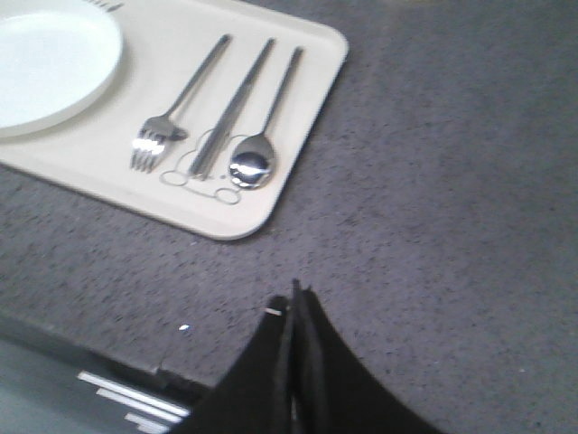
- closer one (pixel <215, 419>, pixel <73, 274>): Pixel <215, 419>.
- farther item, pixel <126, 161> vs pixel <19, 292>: Pixel <126, 161>.
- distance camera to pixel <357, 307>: 12.1 inches.
